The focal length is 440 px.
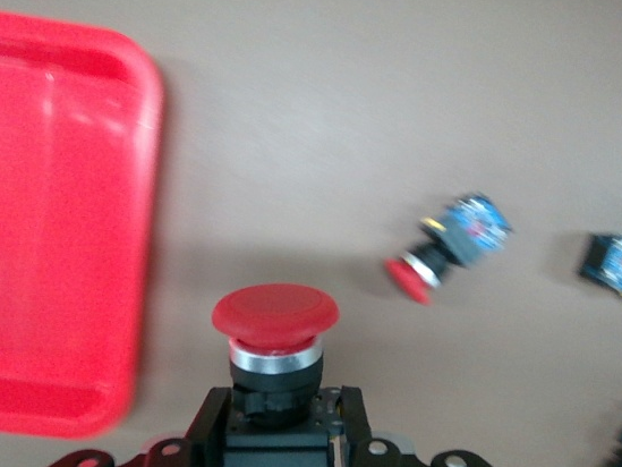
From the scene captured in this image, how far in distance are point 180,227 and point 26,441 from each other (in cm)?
19.6

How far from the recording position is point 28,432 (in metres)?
0.282

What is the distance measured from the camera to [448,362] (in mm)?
317

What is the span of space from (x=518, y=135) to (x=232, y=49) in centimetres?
20.3

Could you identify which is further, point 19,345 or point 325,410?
point 19,345

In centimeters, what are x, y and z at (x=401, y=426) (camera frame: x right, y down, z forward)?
(6.7, 14.3, 32.0)

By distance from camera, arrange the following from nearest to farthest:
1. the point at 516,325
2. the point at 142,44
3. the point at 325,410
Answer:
the point at 325,410 → the point at 142,44 → the point at 516,325

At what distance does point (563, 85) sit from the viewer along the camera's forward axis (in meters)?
0.302

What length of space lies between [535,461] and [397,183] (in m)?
0.237

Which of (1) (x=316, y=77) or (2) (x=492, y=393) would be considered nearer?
(1) (x=316, y=77)

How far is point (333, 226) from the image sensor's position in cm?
30.6

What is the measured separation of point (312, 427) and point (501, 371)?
0.239 metres

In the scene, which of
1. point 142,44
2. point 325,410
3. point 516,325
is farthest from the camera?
point 516,325

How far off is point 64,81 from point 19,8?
52 mm

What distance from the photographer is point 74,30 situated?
261mm

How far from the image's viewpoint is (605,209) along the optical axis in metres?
0.311

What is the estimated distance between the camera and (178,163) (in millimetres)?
299

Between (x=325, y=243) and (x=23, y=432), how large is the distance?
236mm

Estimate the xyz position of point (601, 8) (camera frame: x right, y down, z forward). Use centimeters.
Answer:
(19.6, -15.2, 29.8)

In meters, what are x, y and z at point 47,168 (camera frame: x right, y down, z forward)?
(-0.178, -0.044, 0.296)

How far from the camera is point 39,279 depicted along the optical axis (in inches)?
11.92

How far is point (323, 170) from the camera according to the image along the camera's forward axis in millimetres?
303

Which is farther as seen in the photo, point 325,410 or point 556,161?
point 556,161
